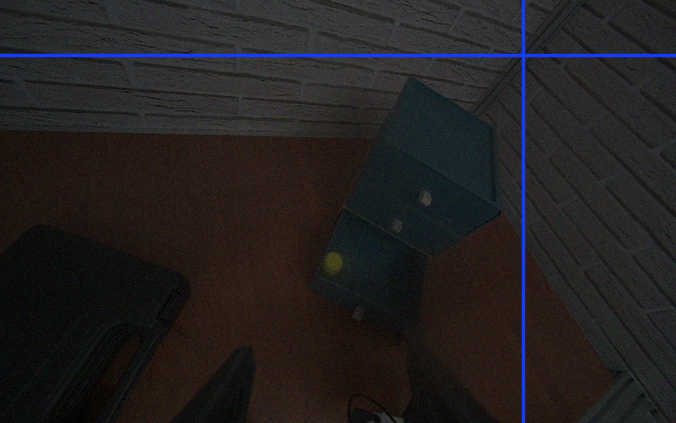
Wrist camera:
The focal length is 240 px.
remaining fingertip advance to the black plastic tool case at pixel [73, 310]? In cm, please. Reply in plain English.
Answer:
Looks like 12.7 centimeters.
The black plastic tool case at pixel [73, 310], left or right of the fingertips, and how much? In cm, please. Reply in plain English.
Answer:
Something like 28.6 centimeters left.
